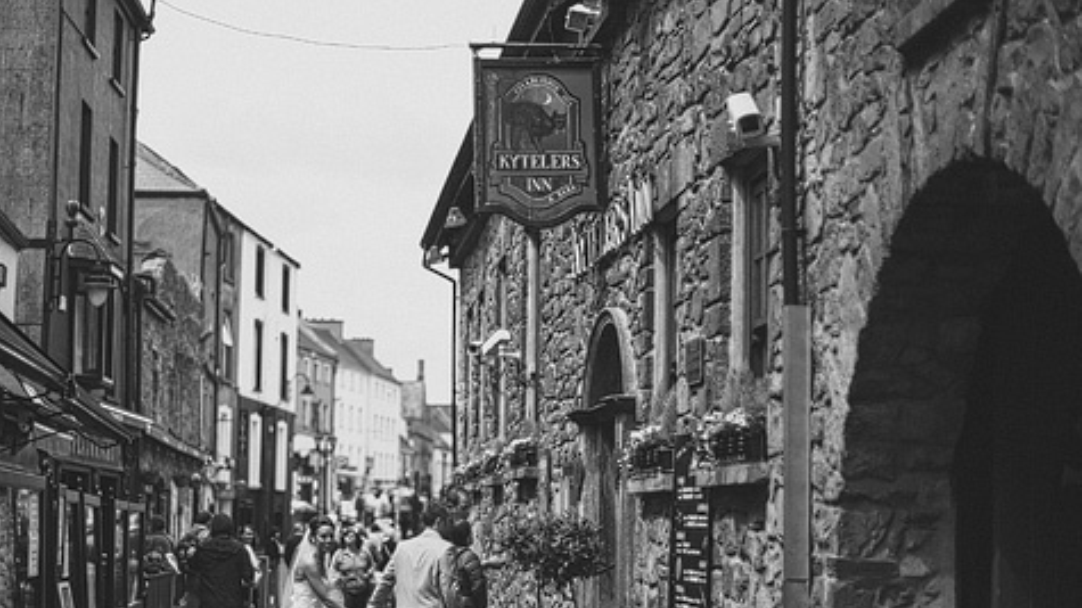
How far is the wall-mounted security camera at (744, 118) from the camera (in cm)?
986.7
